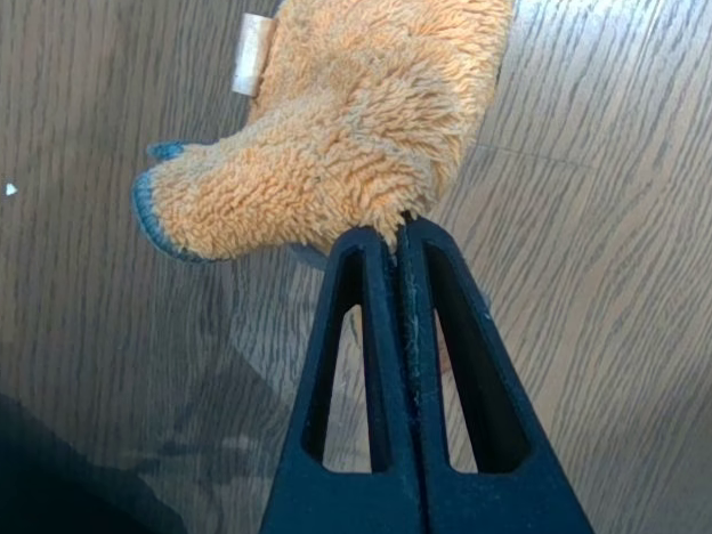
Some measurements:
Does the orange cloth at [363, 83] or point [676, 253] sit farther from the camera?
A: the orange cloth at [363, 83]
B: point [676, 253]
B: point [676, 253]
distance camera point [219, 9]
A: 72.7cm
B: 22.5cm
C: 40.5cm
C: 40.5cm
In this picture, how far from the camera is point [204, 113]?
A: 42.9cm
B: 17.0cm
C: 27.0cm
A: 42.9cm
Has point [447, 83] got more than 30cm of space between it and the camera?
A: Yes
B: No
B: No
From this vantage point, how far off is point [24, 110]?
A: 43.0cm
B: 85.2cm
A: 43.0cm
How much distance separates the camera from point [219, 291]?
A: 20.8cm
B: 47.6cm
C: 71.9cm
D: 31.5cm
B: 47.6cm
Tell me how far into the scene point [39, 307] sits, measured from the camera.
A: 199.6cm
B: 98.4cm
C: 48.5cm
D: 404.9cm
C: 48.5cm
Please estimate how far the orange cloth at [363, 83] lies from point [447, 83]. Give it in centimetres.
1.7cm
